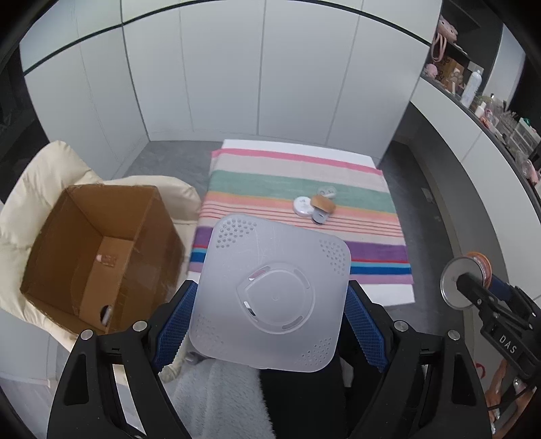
closest to lens, the cardboard box near (98, 257) or the point at (139, 268) ... The point at (139, 268)
the white lid near (271, 297) depth ... 10.1cm
the striped cloth near (304, 182) camera distance ... 58.1cm
